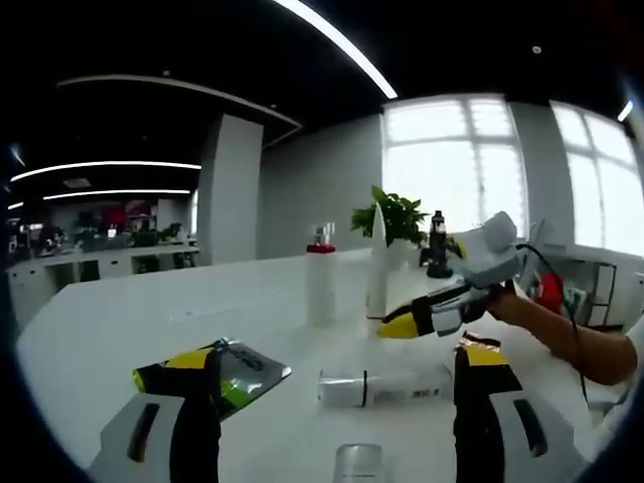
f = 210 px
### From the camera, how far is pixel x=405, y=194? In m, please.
2.244 m.

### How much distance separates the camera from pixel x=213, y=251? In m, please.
2.328 m.

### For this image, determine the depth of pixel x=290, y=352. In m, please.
0.245 m.

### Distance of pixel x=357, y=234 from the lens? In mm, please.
2606 mm.

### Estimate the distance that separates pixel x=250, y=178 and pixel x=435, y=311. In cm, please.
292.3 cm.

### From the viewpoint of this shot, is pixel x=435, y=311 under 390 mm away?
Yes.

